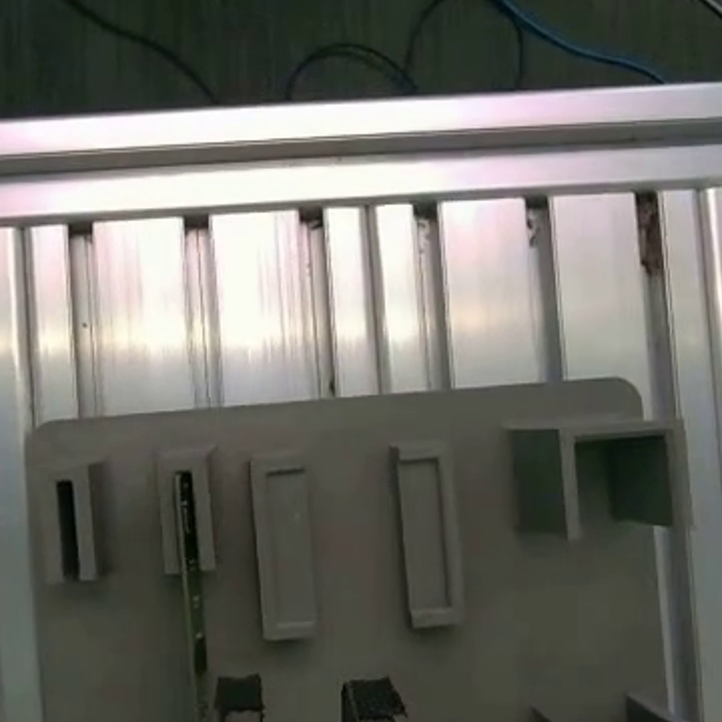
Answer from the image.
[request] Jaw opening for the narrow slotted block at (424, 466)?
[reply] 1.8 centimeters
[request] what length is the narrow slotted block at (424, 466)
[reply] 5.8 centimeters
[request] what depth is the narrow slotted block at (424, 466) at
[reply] 25.7 centimeters
